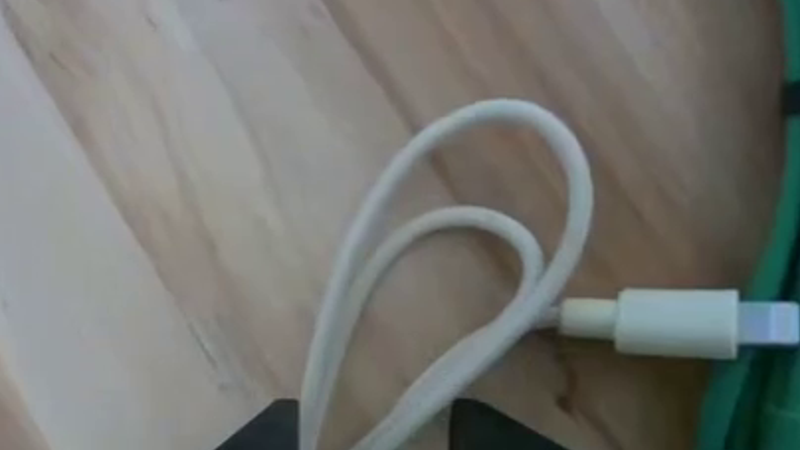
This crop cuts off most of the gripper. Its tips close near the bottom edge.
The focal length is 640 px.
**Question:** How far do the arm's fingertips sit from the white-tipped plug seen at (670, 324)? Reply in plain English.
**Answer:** Around 4.8cm, I'd say.

